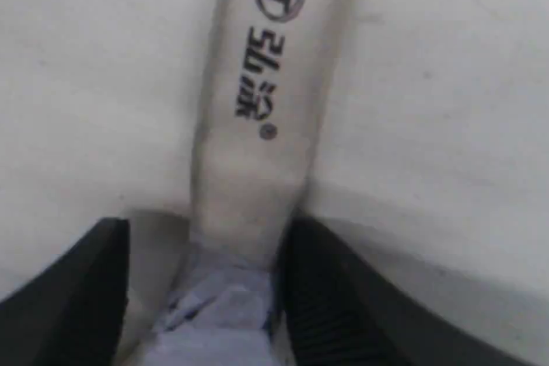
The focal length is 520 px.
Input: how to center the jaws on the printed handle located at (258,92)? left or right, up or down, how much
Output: To center the printed handle located at (258,92) on the tool axis, the gripper moves 1 cm to the right and 4 cm up.
